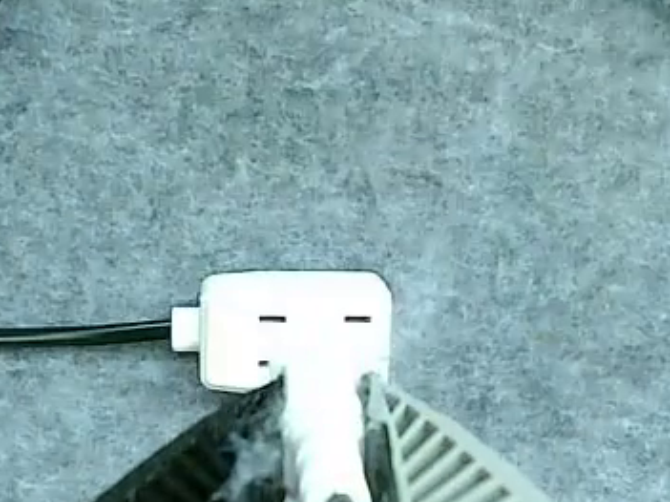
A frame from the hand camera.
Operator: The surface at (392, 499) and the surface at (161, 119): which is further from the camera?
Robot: The surface at (161, 119)
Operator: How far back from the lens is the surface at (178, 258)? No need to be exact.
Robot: 230 mm
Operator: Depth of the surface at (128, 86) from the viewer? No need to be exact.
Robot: 220 mm
